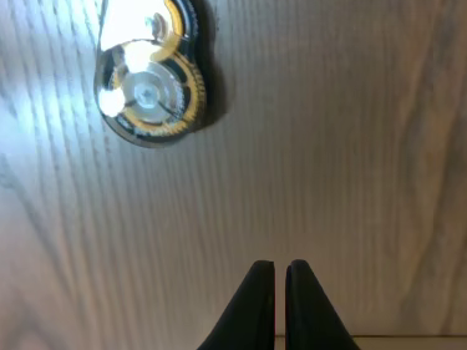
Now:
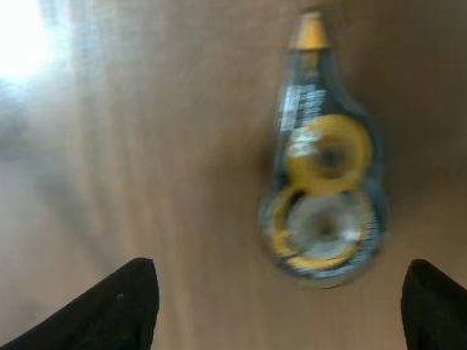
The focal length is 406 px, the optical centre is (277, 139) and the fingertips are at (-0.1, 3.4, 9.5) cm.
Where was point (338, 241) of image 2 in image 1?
[158, 106]
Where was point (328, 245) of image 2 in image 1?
[148, 109]
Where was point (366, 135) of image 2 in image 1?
[174, 5]
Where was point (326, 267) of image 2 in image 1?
[147, 128]
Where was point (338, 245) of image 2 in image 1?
[158, 110]
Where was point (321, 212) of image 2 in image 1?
[141, 75]
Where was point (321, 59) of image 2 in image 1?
out of view
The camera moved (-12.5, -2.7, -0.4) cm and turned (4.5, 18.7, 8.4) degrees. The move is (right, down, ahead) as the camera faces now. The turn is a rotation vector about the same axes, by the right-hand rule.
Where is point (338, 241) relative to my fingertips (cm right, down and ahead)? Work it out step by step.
In image 1: (158, 106)
Lens distortion: small
With the camera's turn undone = (158, 106) rotated by (-4.5, -18.7, -8.4) degrees = (-9, 167)
Shift in x = -9 - 338 = -347 px
Pixels from centre = -9 - 277 = -286 px
Depth = (focal length * move right - pixels from centre * move ahead) / shift = (406 * (-12.5) - (-286) * (-0.4)) / (-347) = (-5075 - 114.4) / (-347) = -5189.4 / (-347) = 15.0 cm
Right of the camera = (x - centre x) * depth / focal length = (338 - 277) * 15.0 / 406 = 2.3 cm
Down from the camera = (y - centre y) * depth / focal length = (241 - 139) * 15.0 / 406 = 3.8 cm
From the fingertips = (right, down, depth) - fingertips = (2.3, 3.8, 15.0) - (-0.1, 3.4, 9.5) = (2.4, 0.4, 5.5) cm
Between the fingers? no
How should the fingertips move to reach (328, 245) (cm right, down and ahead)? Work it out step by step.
In image 1: (148, 109)
Lens distortion: small
With the camera's turn undone = (148, 109) rotated by (-4.5, -18.7, -8.4) degrees = (-22, 172)
Shift in x = -22 - 328 = -350 px
Pixels from centre = -22 - 277 = -299 px
Depth = (focal length * move right - pixels from centre * move ahead) / shift = (406 * (-12.5) - (-299) * (-0.4)) / (-350) = (-5075 - 119.6) / (-350) = -5194.6 / (-350) = 14.8 cm
Right of the camera = (x - centre x) * depth / focal length = (328 - 277) * 14.8 / 406 = 1.9 cm
Down from the camera = (y - centre y) * depth / focal length = (245 - 139) * 14.8 / 406 = 3.9 cm
From the fingertips = (right, down, depth) - fingertips = (1.9, 3.9, 14.8) - (-0.1, 3.4, 9.5) = (2.0, 0.5, 5.3) cm
Between the fingers? no
